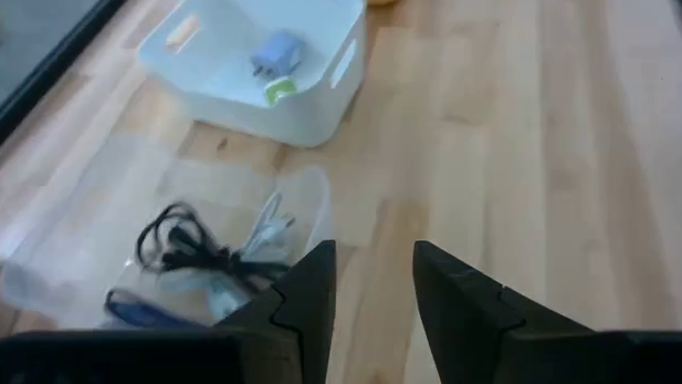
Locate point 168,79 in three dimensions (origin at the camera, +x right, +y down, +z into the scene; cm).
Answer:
(-16.7, -10.9, 34.6)

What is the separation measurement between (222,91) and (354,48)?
0.160 metres

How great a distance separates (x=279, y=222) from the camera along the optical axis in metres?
0.315

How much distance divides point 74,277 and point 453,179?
346mm

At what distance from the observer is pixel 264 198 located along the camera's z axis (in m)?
0.333

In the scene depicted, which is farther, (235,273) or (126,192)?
(126,192)

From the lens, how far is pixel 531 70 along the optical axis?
0.373 m

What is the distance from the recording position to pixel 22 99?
434 millimetres

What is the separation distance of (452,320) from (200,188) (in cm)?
31.8

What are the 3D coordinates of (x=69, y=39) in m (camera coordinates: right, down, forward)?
(-0.365, -0.205, 0.480)

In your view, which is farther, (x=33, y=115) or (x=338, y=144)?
(x=33, y=115)

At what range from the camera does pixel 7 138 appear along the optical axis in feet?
1.342

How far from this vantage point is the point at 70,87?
1.438ft

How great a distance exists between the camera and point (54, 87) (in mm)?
441

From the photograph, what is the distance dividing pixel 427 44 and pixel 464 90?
80mm

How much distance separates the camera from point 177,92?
0.356m

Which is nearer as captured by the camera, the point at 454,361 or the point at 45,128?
the point at 454,361

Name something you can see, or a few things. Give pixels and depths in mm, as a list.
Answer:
- grey-blue cube (276, 49): 391 mm
